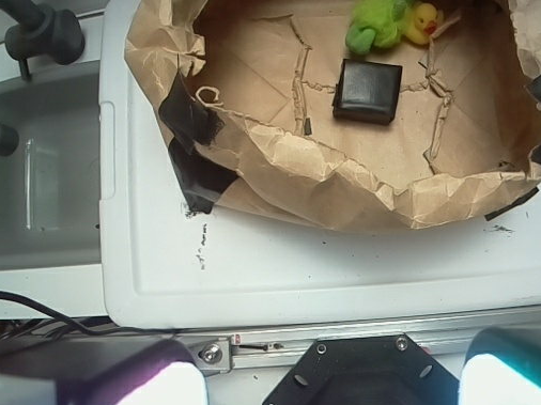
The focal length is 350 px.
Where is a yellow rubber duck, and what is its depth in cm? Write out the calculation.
Location: (427, 17)
Endpoints: (409, 15), (433, 31)
Apparent size = √((433 - 409)² + (31 - 15)²) = 29 px
Real size ≈ 2.4 cm
Depth = focal length · real size / apparent size = 350 · 2.4 / 29 = 29.0 cm
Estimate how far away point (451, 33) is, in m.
0.295
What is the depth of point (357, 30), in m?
0.283
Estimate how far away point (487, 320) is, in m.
0.296
